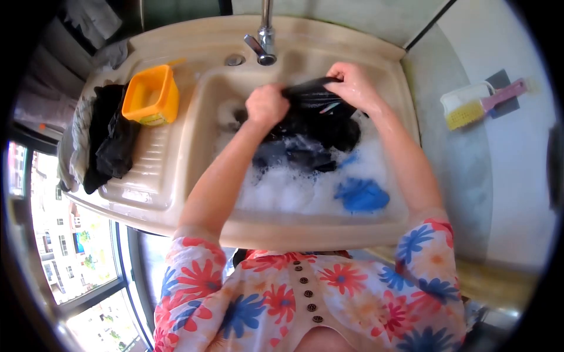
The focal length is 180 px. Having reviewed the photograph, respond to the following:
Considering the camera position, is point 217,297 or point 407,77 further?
point 407,77

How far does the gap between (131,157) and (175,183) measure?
15.5cm

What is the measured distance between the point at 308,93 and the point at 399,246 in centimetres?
32.1

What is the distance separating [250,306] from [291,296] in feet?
0.171

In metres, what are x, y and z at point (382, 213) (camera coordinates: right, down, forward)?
(0.278, 0.125, 0.454)

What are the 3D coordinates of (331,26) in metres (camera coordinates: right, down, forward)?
(0.132, -0.412, 0.387)

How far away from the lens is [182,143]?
35.8 centimetres

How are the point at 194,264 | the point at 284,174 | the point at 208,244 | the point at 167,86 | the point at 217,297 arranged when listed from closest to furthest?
the point at 217,297, the point at 194,264, the point at 208,244, the point at 167,86, the point at 284,174

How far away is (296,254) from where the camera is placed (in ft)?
1.029

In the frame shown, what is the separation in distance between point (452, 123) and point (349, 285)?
1.084 feet

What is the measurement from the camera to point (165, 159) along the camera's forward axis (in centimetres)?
36.2

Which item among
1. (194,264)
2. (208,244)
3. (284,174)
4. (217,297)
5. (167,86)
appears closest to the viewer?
(217,297)

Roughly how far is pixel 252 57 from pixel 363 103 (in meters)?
0.324

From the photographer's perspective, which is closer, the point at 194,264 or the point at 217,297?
the point at 217,297

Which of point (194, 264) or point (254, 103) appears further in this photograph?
point (254, 103)

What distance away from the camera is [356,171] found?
49.3cm

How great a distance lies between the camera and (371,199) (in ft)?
1.498

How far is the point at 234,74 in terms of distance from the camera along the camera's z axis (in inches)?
15.88

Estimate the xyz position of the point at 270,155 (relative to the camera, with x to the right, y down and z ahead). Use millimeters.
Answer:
(-39, -41, 498)

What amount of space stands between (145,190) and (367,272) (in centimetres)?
48.9

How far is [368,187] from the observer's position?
1.543ft

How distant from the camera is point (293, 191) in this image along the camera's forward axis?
18.56 inches

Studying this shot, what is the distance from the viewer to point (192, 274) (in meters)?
0.163
